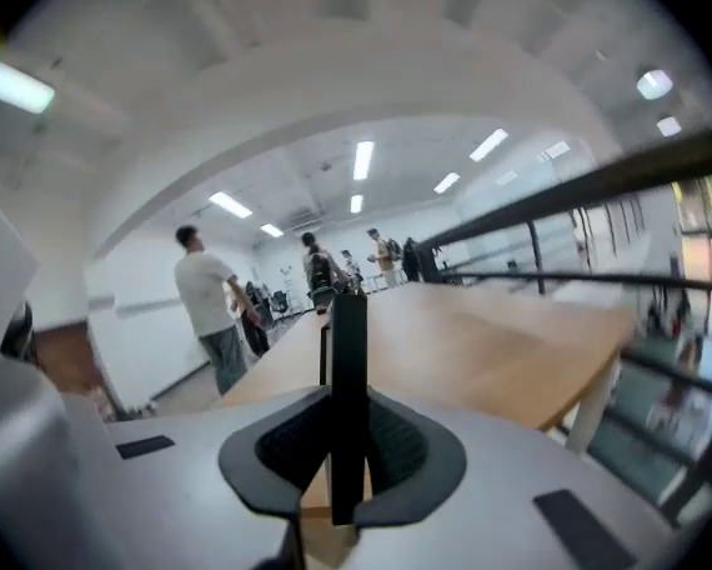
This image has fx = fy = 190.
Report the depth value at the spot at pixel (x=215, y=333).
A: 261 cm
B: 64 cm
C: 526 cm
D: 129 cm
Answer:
D
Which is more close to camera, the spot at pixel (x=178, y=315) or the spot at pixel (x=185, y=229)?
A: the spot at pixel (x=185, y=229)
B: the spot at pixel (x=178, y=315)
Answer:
A
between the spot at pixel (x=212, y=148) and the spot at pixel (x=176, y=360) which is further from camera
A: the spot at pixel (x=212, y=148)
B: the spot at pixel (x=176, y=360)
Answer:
B
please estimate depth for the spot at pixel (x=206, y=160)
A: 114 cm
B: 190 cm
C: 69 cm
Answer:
A
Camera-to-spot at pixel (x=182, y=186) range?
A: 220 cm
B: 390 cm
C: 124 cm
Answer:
C
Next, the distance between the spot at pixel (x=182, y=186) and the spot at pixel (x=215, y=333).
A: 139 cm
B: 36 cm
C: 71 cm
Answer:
A
